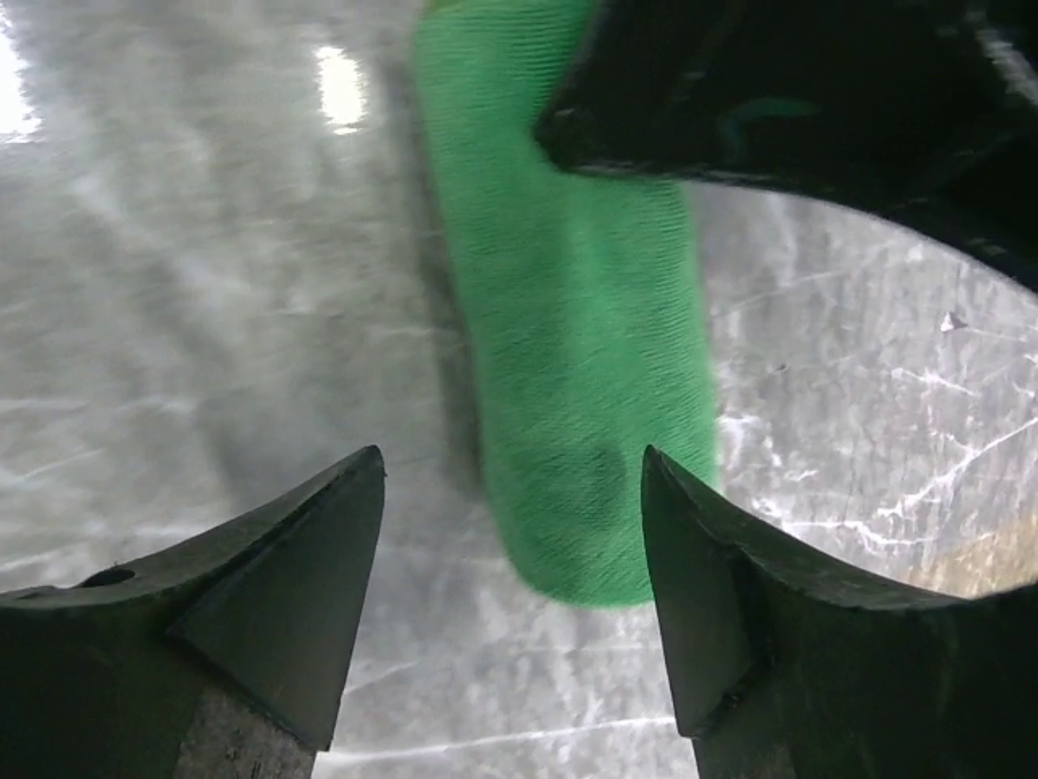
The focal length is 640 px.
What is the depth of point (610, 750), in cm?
28.0
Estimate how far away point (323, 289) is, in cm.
17.1
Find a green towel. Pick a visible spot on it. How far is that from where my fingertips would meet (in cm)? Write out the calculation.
Where the fingertips would meet: pixel (509, 465), depth ≈ 14.9 cm
Green towel: pixel (574, 268), depth ≈ 14.9 cm
Ahead = object depth - fingertip depth = 14.9 - 14.9 = 0.0 cm
Right of the fingertips ≈ 1.5 cm
Down from the fingertips ≈ -4.6 cm
Distance = √(ahead² + right² + down²) = √(0.0² + 1.5² + (-4.6)²) = 4.8 cm
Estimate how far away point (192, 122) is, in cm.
14.8
